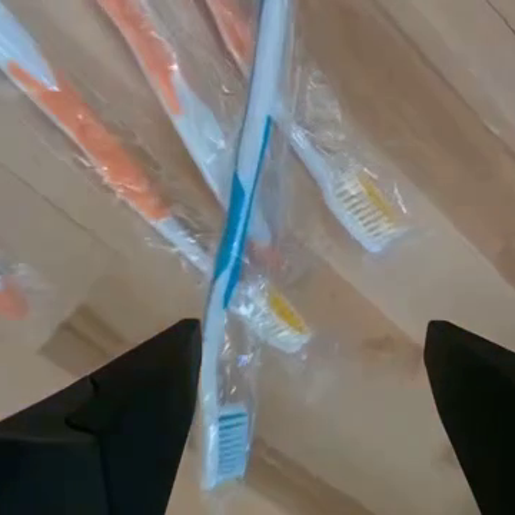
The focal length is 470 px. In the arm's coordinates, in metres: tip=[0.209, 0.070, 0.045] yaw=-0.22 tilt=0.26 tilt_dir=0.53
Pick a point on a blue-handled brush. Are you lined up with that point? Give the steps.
Blue-handled brush: pixel (239, 231)
Where the gripper would land: (271, 284)
Offset right in the picture: about -0.013 m
Offset up in the picture: about 0.021 m
Picture right, in the arm's axes = (cos(yaw), sin(yaw)) = (cos(-0.22), sin(-0.22)) = (0.976, -0.218)
Picture up, in the arm's axes = (-sin(yaw), cos(yaw)) = (0.218, 0.976)
Move = offset right * picture right + offset up * picture up = -0.013 * (0.976, -0.218) + 0.021 * (0.218, 0.976) = (-0.008, 0.023) m
New position = tip + move = (0.209, 0.070) + (-0.008, 0.023) = (0.201, 0.093) m
Distance to move = sqrt((-0.008)^2 + 0.023^2) = 0.024 m
Lined up (within 0.02 m)? 0.024 >= 0.02, so no
